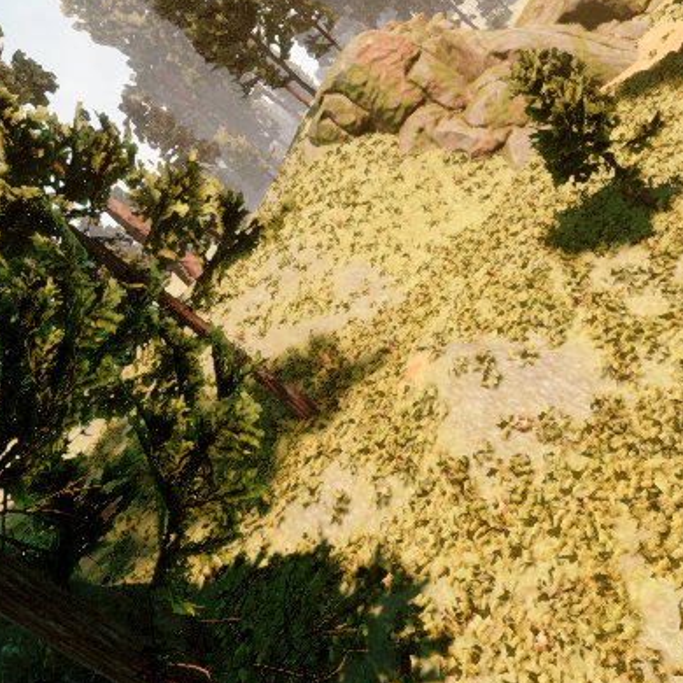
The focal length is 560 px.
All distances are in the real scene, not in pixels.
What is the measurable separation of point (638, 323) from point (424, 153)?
17596 millimetres

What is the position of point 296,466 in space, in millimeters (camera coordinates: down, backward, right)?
(3769, -17965, -1282)

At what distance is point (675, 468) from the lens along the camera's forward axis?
1081cm

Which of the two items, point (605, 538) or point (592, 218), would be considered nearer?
point (605, 538)

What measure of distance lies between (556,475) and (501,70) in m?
23.4

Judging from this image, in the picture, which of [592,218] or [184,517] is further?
[592,218]

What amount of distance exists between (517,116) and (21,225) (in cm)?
2236

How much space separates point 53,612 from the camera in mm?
7103

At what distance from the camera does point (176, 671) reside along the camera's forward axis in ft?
24.8

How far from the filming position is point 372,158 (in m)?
29.5

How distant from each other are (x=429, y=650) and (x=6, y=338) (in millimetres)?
8989

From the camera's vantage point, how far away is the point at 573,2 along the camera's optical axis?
31.6 m

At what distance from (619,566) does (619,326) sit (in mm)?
6703

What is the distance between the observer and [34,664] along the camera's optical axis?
11.4 meters

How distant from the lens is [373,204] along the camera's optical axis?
93.6 ft

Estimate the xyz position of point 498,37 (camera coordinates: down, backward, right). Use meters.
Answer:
(-17.01, -29.11, 8.78)

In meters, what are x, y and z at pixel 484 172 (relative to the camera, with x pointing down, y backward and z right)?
(-8.58, -27.05, 7.26)

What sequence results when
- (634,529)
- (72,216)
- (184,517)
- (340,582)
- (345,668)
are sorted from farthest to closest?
(72,216) > (340,582) > (345,668) > (634,529) > (184,517)

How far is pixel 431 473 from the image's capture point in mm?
14235

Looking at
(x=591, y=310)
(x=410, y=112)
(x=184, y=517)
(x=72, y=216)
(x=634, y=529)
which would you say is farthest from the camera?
(x=410, y=112)

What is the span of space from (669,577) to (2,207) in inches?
671

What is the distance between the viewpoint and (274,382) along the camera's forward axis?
19.4 metres

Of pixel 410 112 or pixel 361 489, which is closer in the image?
pixel 361 489
